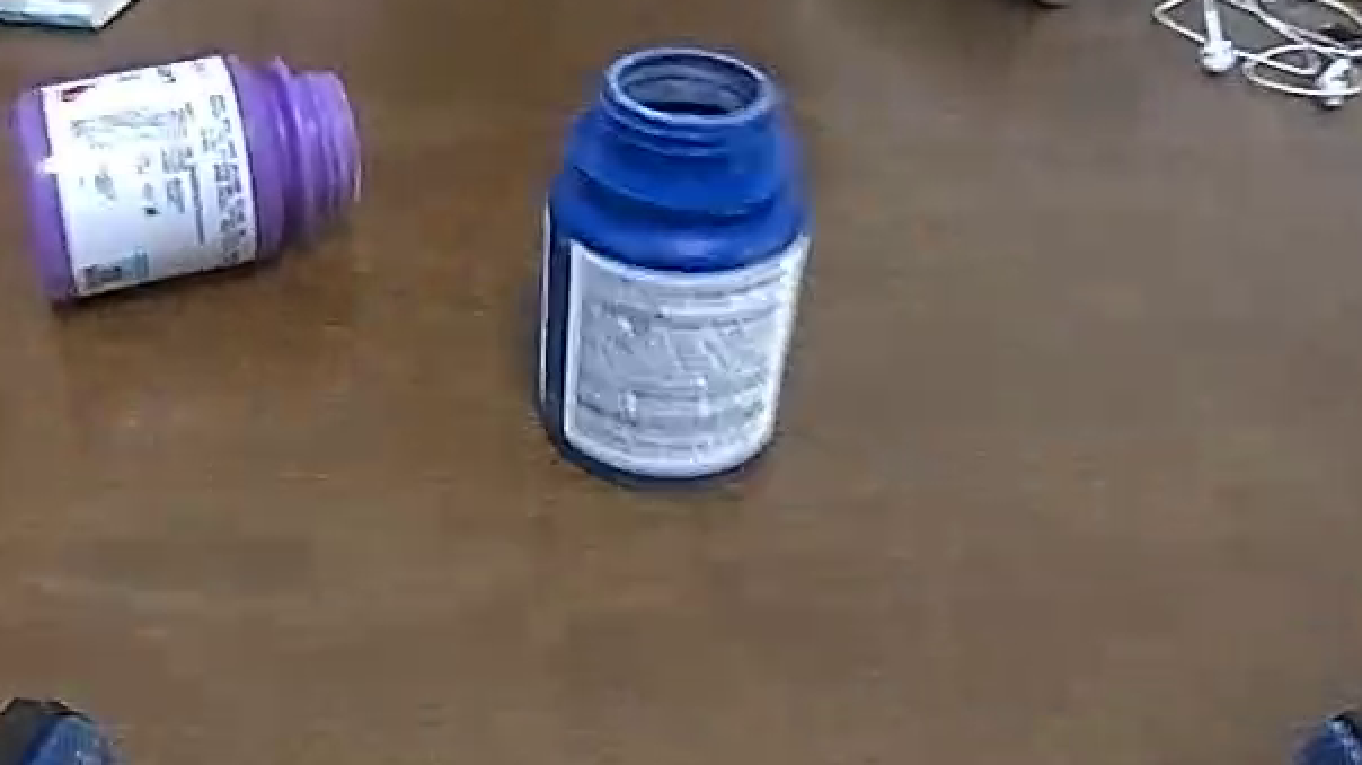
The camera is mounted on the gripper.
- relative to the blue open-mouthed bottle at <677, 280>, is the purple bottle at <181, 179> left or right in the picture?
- left
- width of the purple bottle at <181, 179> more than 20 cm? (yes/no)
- no
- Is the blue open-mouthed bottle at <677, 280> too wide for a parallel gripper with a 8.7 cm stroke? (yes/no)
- no
